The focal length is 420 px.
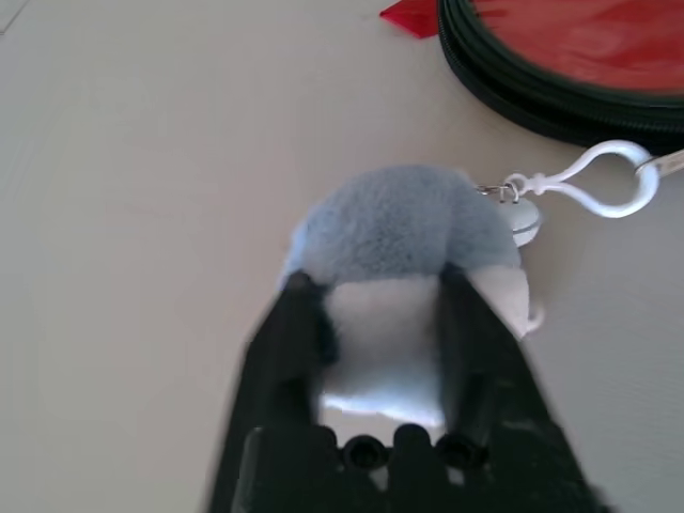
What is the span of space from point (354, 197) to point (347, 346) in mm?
43

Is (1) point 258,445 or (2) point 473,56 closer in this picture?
(1) point 258,445

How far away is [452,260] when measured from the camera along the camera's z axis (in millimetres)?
114

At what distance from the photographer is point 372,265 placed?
111 millimetres

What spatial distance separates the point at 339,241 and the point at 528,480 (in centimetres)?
7.5

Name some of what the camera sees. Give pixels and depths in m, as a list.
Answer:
- plush zipper charm [389, 229]: 0.114 m

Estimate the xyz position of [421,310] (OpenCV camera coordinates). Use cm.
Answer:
(2.0, 1.3, 10.7)

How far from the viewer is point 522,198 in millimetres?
166

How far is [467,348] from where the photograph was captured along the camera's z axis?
8.4cm

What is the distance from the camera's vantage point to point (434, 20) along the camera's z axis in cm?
20.9

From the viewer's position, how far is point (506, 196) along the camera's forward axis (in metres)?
0.167

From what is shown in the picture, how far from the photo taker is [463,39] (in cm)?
18.4

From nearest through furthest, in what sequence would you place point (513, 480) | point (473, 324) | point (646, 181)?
point (513, 480), point (473, 324), point (646, 181)

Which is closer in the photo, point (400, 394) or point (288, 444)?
point (288, 444)

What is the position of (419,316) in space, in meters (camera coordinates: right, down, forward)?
(0.020, 0.015, 0.107)

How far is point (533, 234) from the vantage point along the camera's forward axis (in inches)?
6.25

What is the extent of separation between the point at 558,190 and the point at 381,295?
0.099 m

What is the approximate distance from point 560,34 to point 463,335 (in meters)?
0.155
